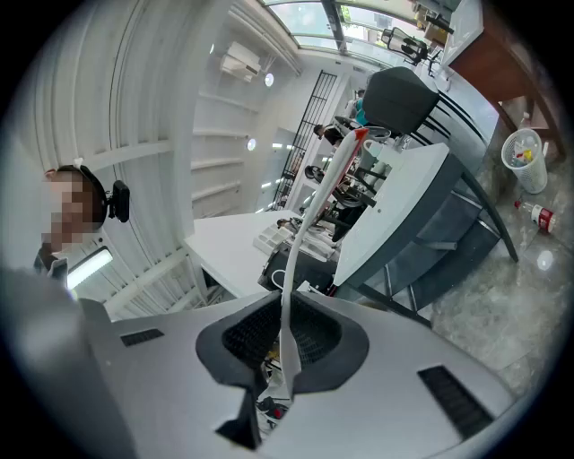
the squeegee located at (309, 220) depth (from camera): 0.11 m.
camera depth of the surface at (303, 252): 2.01 m.
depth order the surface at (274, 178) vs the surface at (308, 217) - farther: The surface at (274, 178).
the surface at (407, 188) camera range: 0.38 m.
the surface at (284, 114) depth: 5.10 m.
